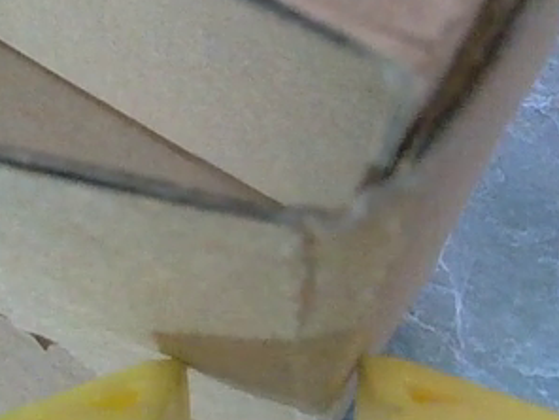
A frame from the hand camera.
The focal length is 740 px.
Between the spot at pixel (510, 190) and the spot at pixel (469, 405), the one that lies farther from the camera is the spot at pixel (510, 190).
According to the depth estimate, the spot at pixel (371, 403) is 8.7 cm from the camera.
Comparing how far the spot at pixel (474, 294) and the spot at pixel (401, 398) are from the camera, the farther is the spot at pixel (474, 294).
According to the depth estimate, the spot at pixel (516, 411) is 7.9 cm from the camera.
